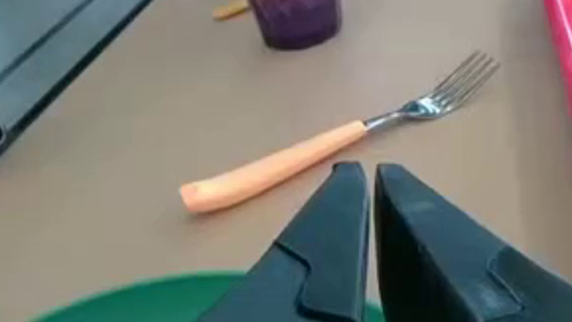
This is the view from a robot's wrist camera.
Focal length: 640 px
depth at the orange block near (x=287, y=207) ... orange block not visible
